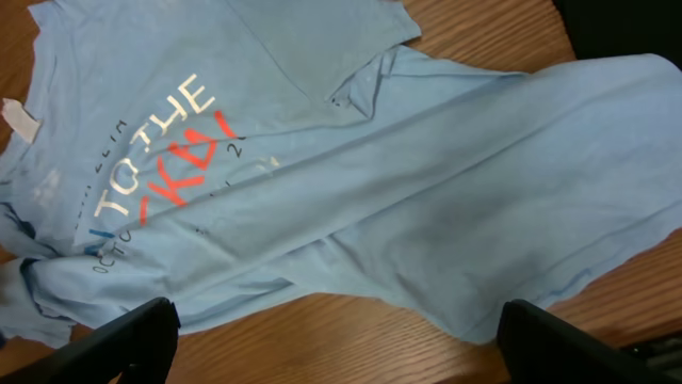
Question: Judged from the camera's view, is the sentence 'the small white tag @ column 19, row 121 is not on the gripper's right' true or false?
Answer: true

Question: To protect a centred gripper from the small white tag @ column 19, row 121, on which side should a bumper pad go, left or right?
Answer: left

